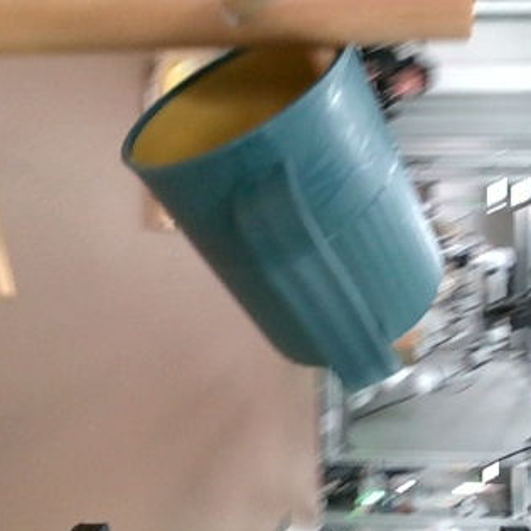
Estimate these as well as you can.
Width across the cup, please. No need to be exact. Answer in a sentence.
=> To fit around the cup, the fingers should spread 72 mm.
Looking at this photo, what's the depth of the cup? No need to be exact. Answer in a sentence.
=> The estimated depth of the cup from the camera is 182 mm.
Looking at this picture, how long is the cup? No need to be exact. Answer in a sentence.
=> The overall length of the cup works out to 113 mm.
